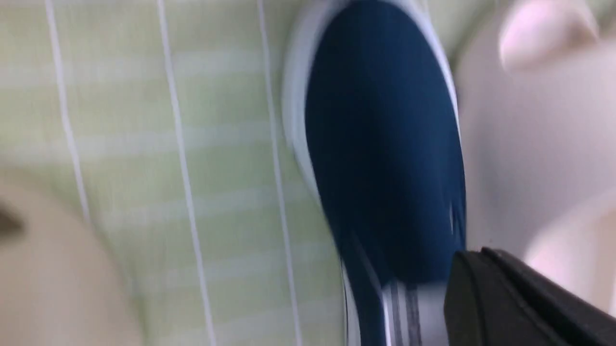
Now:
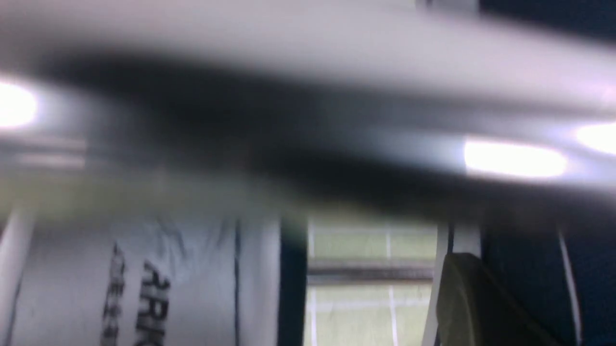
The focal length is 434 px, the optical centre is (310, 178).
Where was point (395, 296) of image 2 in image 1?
out of view
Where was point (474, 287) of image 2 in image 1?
on the gripper
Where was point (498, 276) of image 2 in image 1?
on the gripper
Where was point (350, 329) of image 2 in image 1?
out of view
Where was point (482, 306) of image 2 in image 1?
on the gripper
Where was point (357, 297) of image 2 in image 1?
out of view
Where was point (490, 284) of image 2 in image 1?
on the gripper
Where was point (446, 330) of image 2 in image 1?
on the gripper
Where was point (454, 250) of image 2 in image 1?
on the gripper
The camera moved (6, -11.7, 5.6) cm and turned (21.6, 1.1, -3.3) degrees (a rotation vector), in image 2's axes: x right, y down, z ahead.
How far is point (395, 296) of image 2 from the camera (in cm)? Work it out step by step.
Match in image 1: out of view, so can't triangulate
Depth ≈ 26.0 cm
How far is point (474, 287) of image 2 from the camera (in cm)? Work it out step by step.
Match in image 1: it moves with the camera, so can't triangulate
Depth ≈ 9.7 cm
